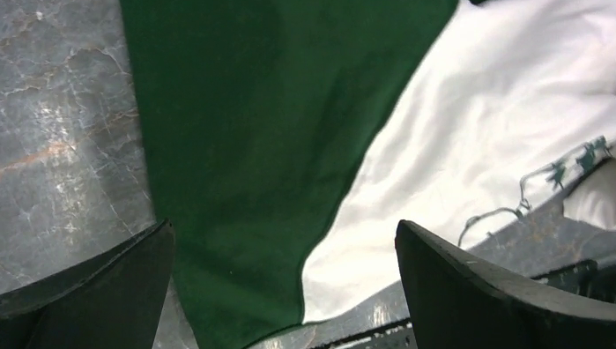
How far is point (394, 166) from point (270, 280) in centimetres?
11.3

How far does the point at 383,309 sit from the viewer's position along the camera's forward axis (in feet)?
0.990

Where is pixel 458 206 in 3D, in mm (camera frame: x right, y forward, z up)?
(114, 294, -25)

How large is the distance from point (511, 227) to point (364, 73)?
0.208 m

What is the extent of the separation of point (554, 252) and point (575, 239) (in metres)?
0.029

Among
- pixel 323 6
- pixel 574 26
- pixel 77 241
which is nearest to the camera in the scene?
pixel 77 241

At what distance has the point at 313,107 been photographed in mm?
239

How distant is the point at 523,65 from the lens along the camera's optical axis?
0.290 m

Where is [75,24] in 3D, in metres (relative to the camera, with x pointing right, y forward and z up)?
(-0.116, 0.184, 0.075)

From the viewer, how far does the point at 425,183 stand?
27.8 centimetres

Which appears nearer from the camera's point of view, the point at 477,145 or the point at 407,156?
the point at 407,156

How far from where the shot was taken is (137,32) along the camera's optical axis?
19.4 cm

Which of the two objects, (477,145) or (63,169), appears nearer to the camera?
(63,169)

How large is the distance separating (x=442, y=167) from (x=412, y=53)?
8.4 cm

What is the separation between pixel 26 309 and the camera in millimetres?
66

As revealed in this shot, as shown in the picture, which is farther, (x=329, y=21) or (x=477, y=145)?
(x=477, y=145)

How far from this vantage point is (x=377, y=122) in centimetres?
25.4

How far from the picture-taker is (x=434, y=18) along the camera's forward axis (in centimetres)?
25.5

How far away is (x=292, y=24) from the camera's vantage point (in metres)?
0.225

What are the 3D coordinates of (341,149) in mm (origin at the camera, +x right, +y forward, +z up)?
(21, 249, 16)

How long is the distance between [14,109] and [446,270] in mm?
205

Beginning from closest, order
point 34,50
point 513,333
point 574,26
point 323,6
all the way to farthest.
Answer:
point 513,333, point 34,50, point 323,6, point 574,26

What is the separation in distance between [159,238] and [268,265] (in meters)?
0.122
